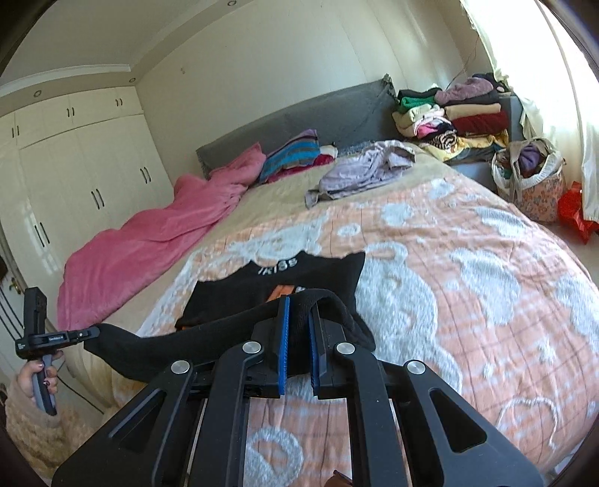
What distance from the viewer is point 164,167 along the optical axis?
2.634 m

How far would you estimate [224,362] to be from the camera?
0.217ft

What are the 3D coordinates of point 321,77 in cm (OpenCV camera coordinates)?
(23.2, -167.5, 183.6)

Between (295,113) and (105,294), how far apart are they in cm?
205.4

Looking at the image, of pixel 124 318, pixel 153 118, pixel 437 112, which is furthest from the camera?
pixel 153 118

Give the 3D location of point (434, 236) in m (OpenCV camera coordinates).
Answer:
(0.270, -0.019, 0.398)

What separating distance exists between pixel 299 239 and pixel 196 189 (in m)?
1.252

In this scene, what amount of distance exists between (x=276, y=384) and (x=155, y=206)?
3.035 metres

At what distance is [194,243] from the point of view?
41.23 inches

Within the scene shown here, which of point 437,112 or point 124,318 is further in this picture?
point 437,112

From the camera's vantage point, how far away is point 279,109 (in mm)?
2071

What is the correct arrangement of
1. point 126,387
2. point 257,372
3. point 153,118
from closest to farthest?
point 257,372, point 126,387, point 153,118

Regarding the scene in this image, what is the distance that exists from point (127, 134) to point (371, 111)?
9.272ft

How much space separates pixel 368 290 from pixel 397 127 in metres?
1.933

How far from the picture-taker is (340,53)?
1.662 meters

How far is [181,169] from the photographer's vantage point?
2.598 meters

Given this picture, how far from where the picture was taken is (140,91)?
7.010 feet

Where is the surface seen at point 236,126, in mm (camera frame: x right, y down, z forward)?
(-670, -1312, 2230)

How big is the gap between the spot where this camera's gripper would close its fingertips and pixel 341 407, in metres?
0.161

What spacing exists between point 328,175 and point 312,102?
4.727 ft

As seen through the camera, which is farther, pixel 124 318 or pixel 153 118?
pixel 153 118

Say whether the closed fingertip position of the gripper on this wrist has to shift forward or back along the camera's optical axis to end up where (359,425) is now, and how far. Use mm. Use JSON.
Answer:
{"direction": "back", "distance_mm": 86}

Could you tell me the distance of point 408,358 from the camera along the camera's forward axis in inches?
8.48

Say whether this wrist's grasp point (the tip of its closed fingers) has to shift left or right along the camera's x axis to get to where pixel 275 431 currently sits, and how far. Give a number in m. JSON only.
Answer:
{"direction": "left", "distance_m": 0.026}

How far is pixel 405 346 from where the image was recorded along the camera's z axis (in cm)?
23.1

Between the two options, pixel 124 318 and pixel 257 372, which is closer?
pixel 257 372

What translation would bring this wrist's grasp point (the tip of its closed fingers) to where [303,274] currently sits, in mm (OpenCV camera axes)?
(11, 17, 311)
